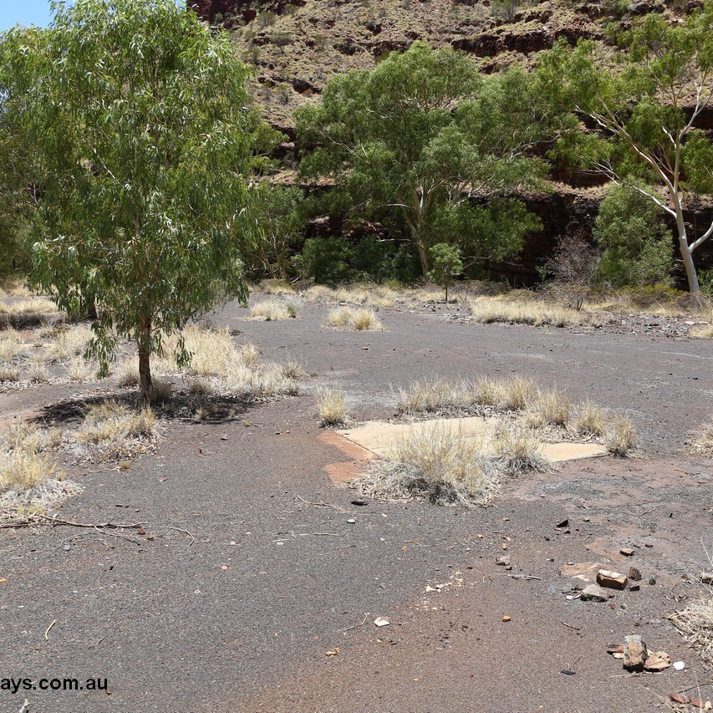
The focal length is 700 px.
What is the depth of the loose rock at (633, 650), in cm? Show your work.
Endpoints: (636, 634), (633, 671)
Actual size ~ 18.5 cm
Apparent size = sqrt((636 - 633)**2 + (671 - 634)**2) = 37 px
Distance = focal length * actual size / apparent size = 700 * 18.5 / 37 = 350.0 cm
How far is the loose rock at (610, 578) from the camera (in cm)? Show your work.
Endpoints: (596, 576), (627, 583)
Actual size ~ 19.6 cm
Apparent size = sqrt((627 - 596)**2 + (583 - 576)**2) = 32 px
Distance = focal length * actual size / apparent size = 700 * 19.6 / 32 = 428.8 cm
